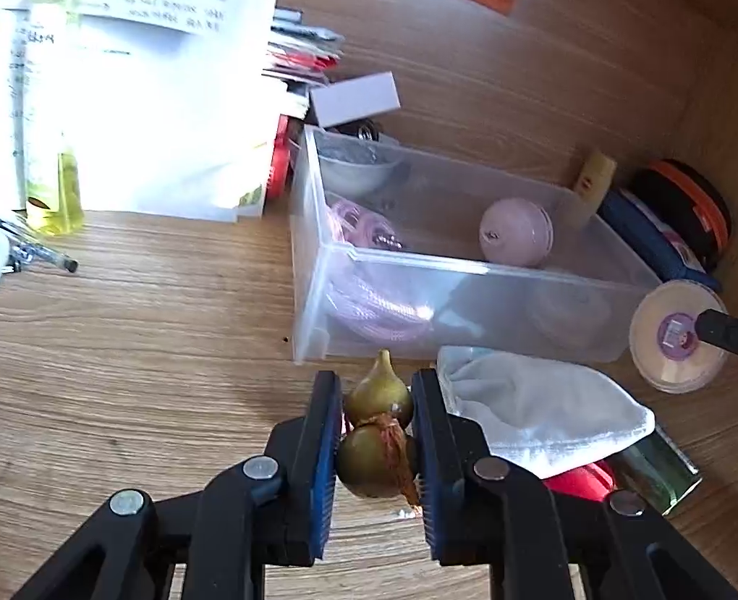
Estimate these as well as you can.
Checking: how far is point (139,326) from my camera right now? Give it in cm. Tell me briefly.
Judging by eye, point (139,326) is 22.7 cm from the camera.

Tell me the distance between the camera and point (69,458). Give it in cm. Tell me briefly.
The camera sees point (69,458) at a depth of 15.5 cm.

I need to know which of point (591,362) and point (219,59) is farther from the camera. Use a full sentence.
Between point (219,59) and point (591,362), the one that lies farther from the camera is point (591,362).

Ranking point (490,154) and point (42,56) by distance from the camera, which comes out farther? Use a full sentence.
Between point (42,56) and point (490,154), the one that lies farther from the camera is point (490,154).

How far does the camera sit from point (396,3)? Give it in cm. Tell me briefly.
The image puts point (396,3) at a depth of 35.4 cm.

